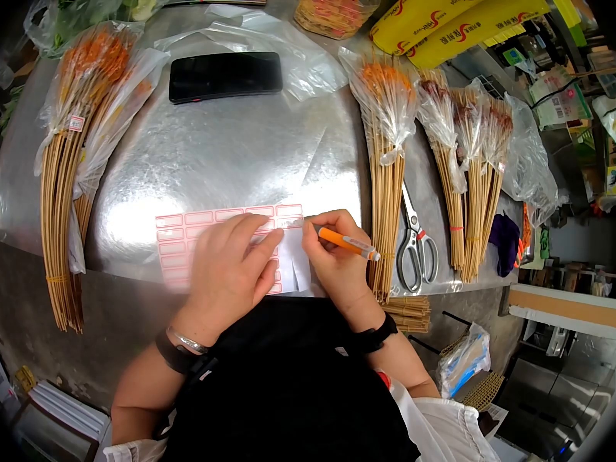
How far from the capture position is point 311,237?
277mm

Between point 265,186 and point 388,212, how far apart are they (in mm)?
174

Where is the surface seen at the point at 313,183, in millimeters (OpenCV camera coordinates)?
(8, -66, 324)

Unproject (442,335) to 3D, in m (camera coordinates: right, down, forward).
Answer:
(0.934, 0.724, 1.333)

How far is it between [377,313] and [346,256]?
0.094 meters

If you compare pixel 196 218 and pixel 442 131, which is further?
pixel 442 131

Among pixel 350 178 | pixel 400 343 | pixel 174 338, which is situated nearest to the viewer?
pixel 174 338

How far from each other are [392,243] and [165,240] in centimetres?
30.7

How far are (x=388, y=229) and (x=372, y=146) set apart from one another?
12.4 cm

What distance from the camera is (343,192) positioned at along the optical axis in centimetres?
34.0

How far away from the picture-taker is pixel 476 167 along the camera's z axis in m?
0.358

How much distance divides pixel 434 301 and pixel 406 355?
47.66 inches

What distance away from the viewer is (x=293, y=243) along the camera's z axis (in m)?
0.313

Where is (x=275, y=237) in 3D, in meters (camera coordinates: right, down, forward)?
(-0.039, 0.008, 0.287)

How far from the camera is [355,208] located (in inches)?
13.83

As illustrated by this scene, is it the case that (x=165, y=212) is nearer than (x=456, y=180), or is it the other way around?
(x=165, y=212)

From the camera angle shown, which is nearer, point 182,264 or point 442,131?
point 182,264

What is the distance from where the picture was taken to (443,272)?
1.346 feet

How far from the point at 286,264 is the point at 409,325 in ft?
2.419

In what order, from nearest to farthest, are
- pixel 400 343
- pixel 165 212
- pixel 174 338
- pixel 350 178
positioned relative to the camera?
pixel 174 338, pixel 165 212, pixel 400 343, pixel 350 178

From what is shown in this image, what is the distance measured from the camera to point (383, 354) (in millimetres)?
276

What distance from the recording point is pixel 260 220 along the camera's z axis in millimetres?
278

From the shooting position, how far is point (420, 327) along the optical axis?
2.583 ft
